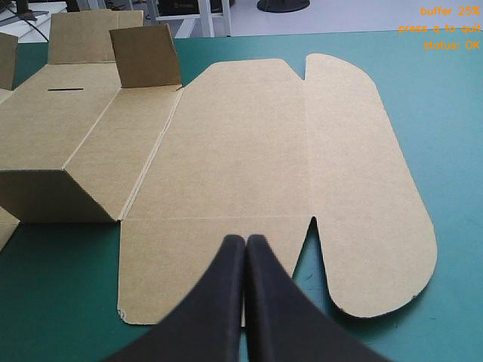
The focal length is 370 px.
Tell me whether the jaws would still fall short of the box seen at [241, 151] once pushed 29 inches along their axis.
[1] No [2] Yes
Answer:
[1] No
